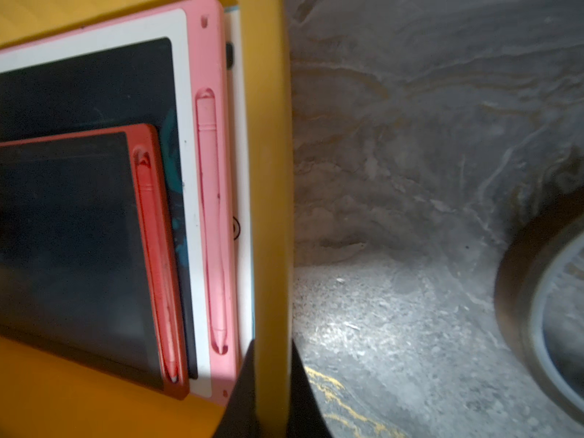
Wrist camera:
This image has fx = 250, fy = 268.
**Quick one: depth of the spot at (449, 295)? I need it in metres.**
0.115 metres

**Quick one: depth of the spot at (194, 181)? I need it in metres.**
0.109 metres

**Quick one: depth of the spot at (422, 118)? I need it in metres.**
0.105 metres

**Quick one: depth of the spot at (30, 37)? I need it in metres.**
0.111 metres

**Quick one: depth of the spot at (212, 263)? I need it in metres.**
0.117 metres

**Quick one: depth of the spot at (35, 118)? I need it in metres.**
0.123 metres

